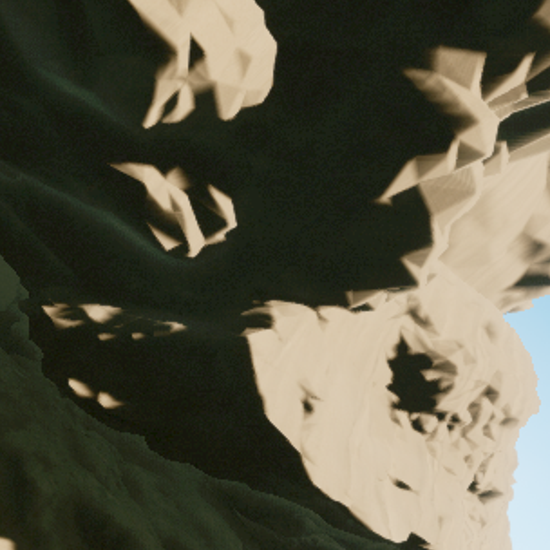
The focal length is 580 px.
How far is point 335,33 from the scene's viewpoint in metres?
13.7

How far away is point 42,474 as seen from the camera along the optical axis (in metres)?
14.1

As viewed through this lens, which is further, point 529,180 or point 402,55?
point 529,180

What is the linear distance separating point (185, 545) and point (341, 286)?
29.9 feet

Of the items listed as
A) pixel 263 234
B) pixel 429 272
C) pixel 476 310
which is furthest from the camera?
pixel 476 310

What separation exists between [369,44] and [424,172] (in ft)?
11.1

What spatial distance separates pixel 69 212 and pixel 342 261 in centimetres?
790

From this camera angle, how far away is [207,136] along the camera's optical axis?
14.0m

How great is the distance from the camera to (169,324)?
1513 cm

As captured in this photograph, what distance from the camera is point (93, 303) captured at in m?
16.4

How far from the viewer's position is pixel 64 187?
49.5ft

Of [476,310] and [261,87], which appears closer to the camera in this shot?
[261,87]

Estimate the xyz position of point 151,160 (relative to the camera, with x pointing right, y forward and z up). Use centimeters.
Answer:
(-288, 1368, 263)

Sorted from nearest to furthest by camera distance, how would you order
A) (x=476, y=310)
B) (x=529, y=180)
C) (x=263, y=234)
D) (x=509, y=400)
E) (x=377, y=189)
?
(x=377, y=189)
(x=263, y=234)
(x=509, y=400)
(x=476, y=310)
(x=529, y=180)

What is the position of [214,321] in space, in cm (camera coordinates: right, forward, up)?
(-180, 1717, -142)

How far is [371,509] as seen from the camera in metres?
13.3

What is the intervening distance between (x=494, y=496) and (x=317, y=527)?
286 inches

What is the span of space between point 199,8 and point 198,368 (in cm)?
807

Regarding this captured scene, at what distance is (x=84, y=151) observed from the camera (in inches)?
537

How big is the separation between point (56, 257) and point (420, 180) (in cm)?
1111

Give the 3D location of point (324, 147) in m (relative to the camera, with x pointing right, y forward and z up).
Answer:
(1.27, 15.08, 3.20)

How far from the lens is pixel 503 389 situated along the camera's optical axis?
65.5 ft
